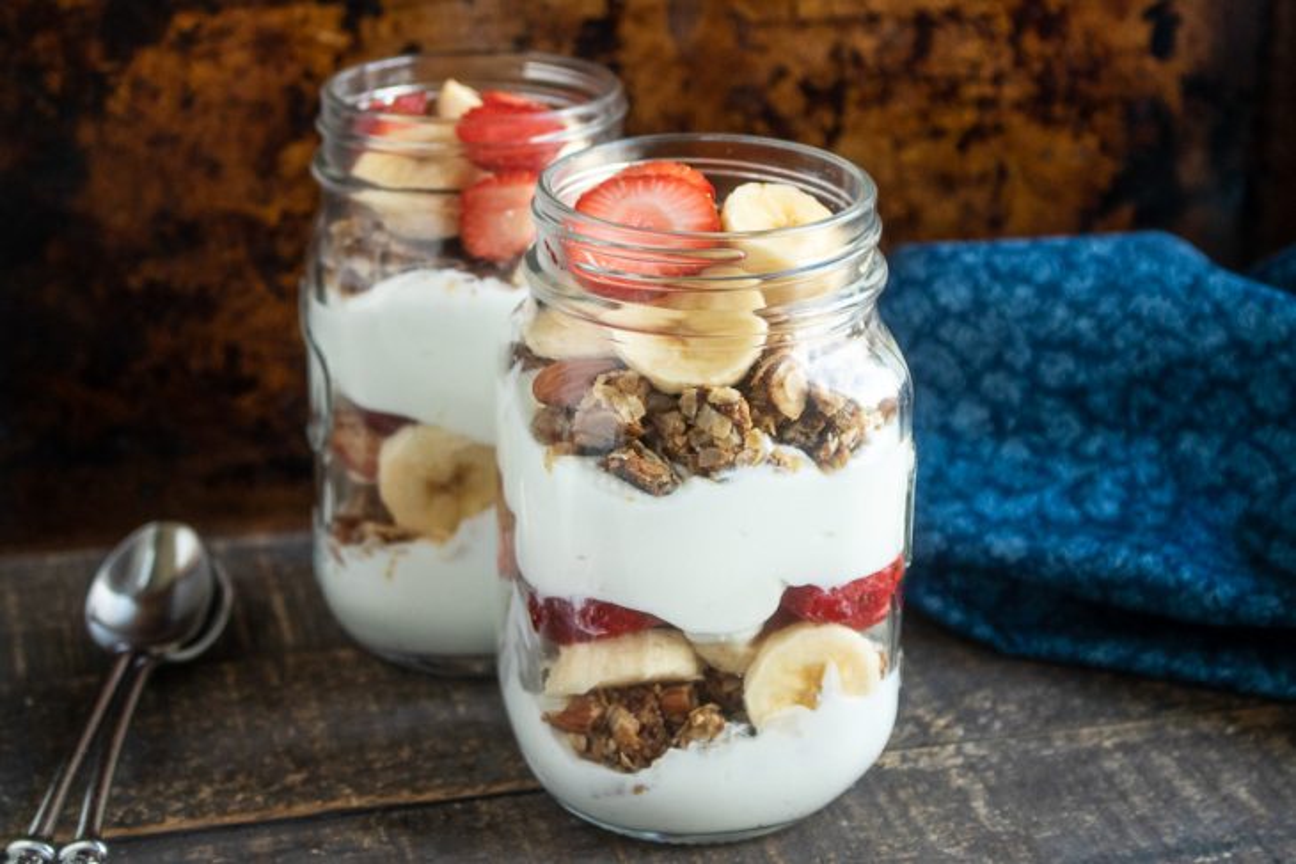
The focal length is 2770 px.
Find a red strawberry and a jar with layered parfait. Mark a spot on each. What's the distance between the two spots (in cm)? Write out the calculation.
Red strawberry: pixel (643, 217), depth ≈ 51.7 cm
Jar with layered parfait: pixel (702, 486), depth ≈ 50.3 cm
Gap across the image ≈ 5.1 cm
Depth gap = 51.7 − 50.3 = 1.4 cm
Total distance = √(gap across the image² + depth gap²) = √(5.1² + 1.4²) = 5.3 cm
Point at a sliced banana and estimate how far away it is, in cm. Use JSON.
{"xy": [622, 662], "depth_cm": 51.6}
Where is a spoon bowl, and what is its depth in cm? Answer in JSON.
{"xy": [151, 591], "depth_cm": 60.8}
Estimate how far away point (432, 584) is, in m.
0.590
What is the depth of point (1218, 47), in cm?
69.1
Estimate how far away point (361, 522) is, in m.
0.593
